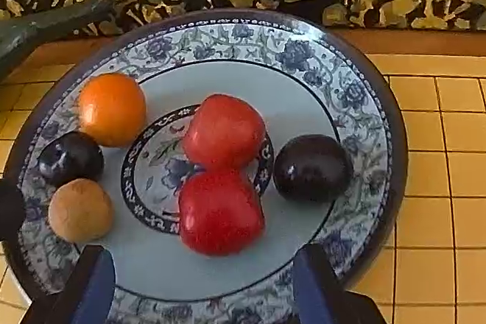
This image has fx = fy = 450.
Operator: Which would survive longer if the image were gradually cropped from the left: the red fruit seen at (x=223, y=217) or the small orange seen at (x=113, y=107)?
Robot: the red fruit
Operator: If I nudge the small orange seen at (x=113, y=107) closer to the red fruit seen at (x=223, y=217), which way does it travel in the photo, right or left?
Robot: right
